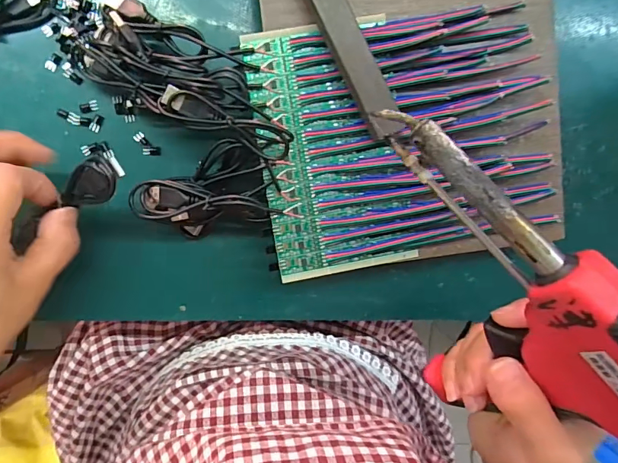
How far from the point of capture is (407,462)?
0.25m

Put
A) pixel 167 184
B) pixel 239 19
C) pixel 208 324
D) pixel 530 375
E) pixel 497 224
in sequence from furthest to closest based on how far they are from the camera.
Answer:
1. pixel 208 324
2. pixel 239 19
3. pixel 167 184
4. pixel 530 375
5. pixel 497 224

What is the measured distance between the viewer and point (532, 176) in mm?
318

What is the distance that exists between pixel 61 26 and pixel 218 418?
0.30 m

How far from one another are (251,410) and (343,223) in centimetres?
15.5

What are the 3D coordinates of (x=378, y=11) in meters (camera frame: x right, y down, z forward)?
(0.045, -0.146, 0.287)

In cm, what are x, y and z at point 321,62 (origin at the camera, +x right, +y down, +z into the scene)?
(0.8, -11.2, 28.4)

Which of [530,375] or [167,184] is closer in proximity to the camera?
[530,375]

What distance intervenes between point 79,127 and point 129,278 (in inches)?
4.47

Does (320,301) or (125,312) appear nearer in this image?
(125,312)

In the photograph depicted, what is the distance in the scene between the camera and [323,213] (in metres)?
0.30

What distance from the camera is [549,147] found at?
12.69 inches

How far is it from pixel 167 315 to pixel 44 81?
7.35 inches

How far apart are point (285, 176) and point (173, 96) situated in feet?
0.29

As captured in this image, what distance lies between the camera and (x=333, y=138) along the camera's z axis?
0.958 feet

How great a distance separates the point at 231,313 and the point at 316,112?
0.16 m

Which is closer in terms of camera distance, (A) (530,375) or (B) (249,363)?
(A) (530,375)

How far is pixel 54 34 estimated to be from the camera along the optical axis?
0.906 ft

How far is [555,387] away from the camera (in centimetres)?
22.6

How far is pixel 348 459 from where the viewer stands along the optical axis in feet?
0.80

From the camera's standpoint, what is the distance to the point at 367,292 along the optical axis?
0.34m

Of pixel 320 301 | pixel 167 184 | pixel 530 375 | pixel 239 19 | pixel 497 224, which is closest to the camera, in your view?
pixel 497 224

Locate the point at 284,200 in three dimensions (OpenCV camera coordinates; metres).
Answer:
(-0.017, -0.021, 0.290)
